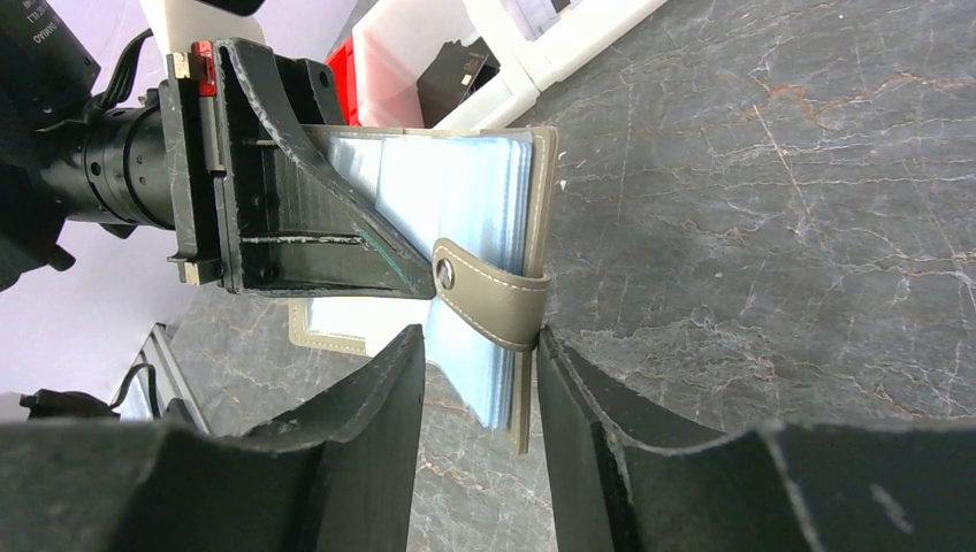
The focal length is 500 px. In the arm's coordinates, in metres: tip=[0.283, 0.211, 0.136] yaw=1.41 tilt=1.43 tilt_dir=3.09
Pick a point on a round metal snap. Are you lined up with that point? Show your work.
Round metal snap: at (445, 270)
Spot straight below the gripper: (480, 333)
Error right in the image: about -0.005 m
Error up in the image: about 0.018 m
Image right, in the arm's axes = (cos(yaw), sin(yaw)) = (cos(1.41), sin(1.41)) = (0.160, 0.987)
Image up, in the arm's axes = (-sin(yaw), cos(yaw)) = (-0.987, 0.160)
Move = error right * image right + error up * image up = -0.005 * (0.160, 0.987) + 0.018 * (-0.987, 0.160) = (-0.019, -0.002) m
Goal = tip + move = (0.283, 0.211) + (-0.019, -0.002) = (0.264, 0.209) m
Length of the move = sqrt((-0.019)^2 + (-0.002)^2) = 0.019 m
Lined up (within 0.02 m)? 0.019 < 0.02, so yes
